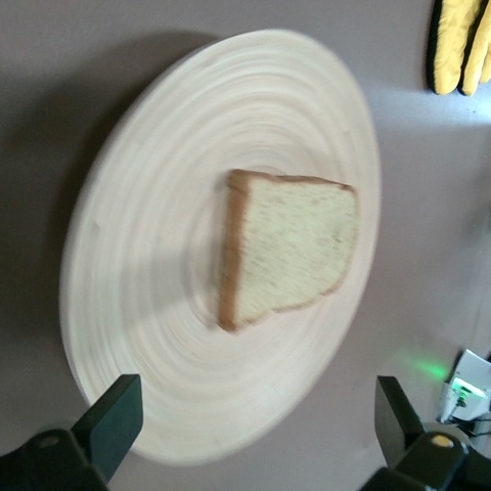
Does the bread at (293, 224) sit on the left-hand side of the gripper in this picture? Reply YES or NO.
NO
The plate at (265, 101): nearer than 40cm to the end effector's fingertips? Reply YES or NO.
YES
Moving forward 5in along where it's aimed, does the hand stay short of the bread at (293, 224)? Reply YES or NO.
YES
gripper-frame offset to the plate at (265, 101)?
left by 0.2cm, up by 15.4cm, forward by 12.2cm
